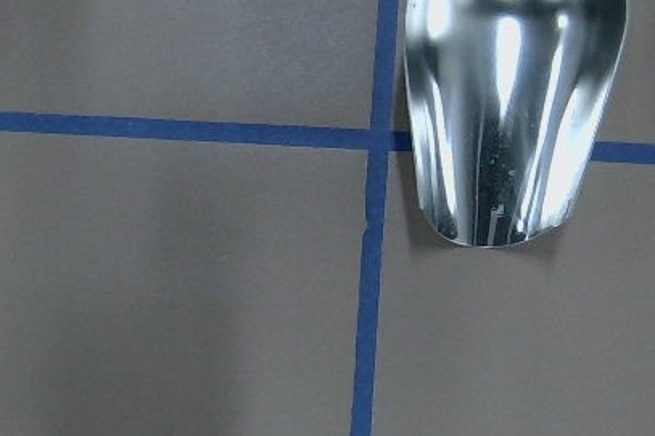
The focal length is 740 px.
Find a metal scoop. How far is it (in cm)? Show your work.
Position in the image: (517, 8)
Opposite edges: (407, 86), (610, 86)
Size in the image = 610 - 407 = 203 px
True size ≈ 8.8 cm
Distance = focal length × true size / size in the image = 740 × 8.8 / 203 = 32.1 cm
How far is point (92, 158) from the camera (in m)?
0.371
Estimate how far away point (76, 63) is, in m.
0.373
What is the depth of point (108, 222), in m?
0.370
